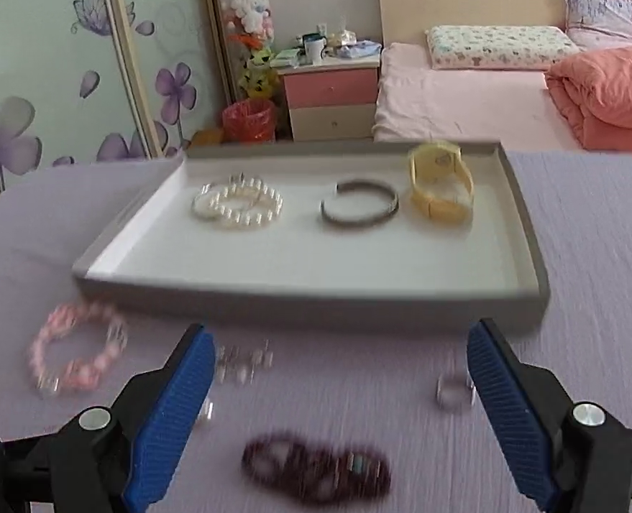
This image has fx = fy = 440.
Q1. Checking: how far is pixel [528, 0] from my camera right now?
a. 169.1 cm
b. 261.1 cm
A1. a.

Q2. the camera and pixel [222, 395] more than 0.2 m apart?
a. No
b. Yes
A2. b.

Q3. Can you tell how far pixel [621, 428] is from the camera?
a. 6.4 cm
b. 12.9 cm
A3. a.

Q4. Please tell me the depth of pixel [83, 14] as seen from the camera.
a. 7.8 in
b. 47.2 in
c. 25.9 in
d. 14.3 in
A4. b.

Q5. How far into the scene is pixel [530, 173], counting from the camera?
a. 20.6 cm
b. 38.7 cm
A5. b.

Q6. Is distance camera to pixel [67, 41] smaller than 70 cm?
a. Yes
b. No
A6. b.

